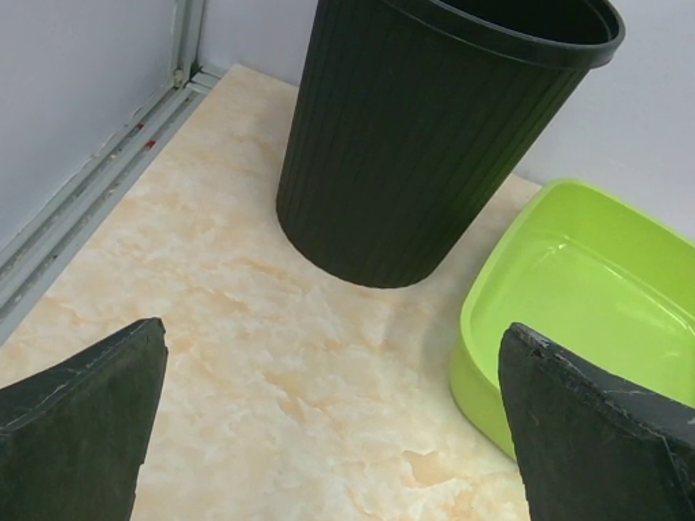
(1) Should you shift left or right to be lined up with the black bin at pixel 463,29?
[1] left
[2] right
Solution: [2] right
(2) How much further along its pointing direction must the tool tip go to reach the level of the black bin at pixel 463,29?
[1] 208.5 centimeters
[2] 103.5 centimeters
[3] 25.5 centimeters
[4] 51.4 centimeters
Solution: [3] 25.5 centimeters
